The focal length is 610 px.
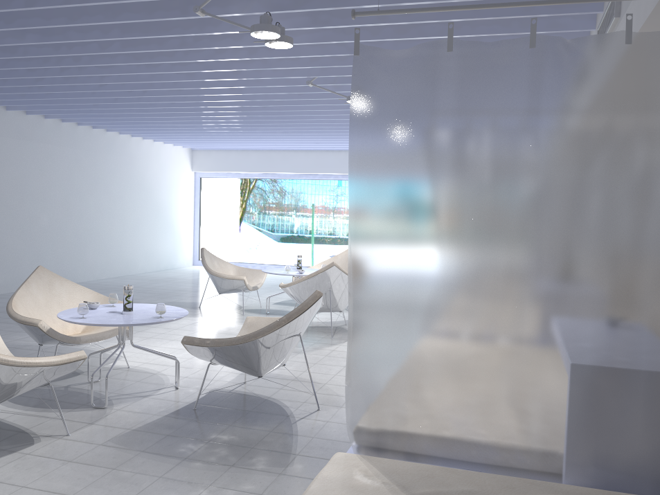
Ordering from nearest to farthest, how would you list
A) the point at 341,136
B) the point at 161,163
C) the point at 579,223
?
the point at 579,223, the point at 341,136, the point at 161,163

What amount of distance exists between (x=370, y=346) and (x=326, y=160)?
395 inches

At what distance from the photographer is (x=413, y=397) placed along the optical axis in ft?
7.33

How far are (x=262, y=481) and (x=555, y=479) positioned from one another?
1.34 meters

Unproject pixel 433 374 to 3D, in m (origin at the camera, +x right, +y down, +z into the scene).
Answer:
(0.37, 0.45, 2.20)

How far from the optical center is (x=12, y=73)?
19.8ft

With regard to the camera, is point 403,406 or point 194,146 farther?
point 194,146

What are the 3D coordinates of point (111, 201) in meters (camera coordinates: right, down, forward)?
(-3.71, -0.77, 10.44)

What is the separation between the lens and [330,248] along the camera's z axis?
1402cm

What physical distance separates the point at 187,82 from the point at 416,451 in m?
5.02

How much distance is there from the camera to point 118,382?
433 centimetres

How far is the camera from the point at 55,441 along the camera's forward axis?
3.22 metres

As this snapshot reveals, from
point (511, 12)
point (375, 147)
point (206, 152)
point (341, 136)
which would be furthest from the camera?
point (206, 152)

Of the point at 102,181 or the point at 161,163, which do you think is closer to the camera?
the point at 102,181

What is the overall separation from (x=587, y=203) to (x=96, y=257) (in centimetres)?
938

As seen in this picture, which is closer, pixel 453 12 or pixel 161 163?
pixel 453 12

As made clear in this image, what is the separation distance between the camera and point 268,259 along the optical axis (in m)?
14.5

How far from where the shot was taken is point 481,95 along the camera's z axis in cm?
214

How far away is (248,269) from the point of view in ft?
26.1

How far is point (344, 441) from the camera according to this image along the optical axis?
132 inches

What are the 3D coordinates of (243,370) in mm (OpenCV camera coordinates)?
(-530, 751, 3758)

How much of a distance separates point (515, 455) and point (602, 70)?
1338 mm

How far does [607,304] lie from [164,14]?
3251 mm
